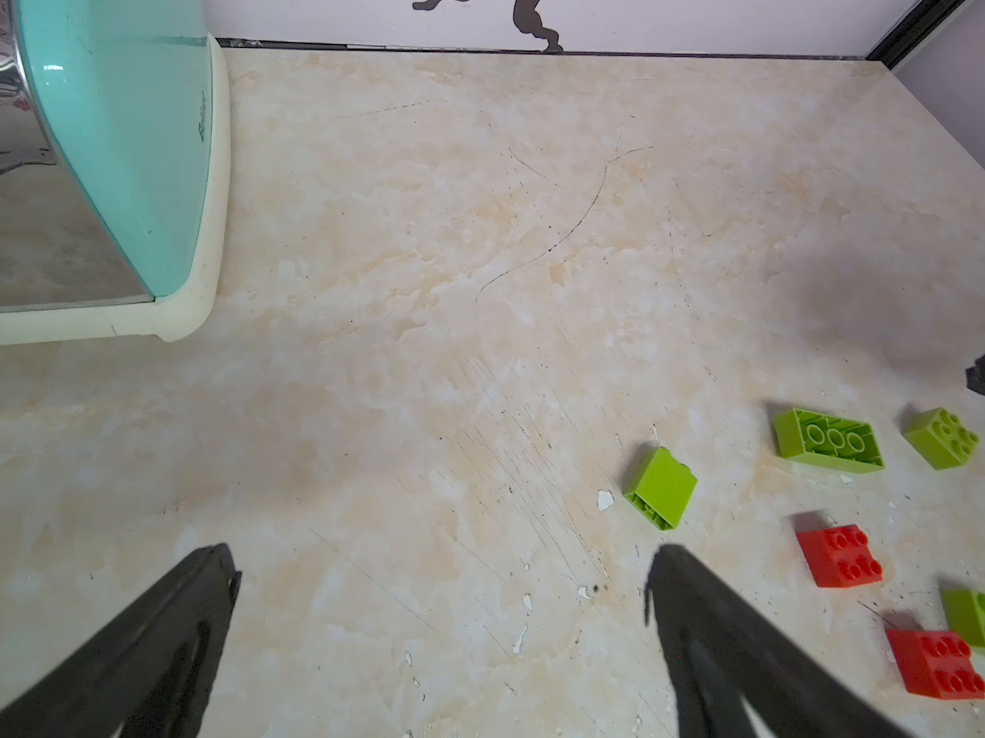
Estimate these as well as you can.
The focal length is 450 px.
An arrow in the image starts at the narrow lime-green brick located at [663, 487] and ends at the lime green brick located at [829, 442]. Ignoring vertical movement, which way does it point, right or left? Right.
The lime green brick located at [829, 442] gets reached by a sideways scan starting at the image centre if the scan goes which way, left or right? Right.
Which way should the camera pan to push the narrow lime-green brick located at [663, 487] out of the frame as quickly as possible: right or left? Left.
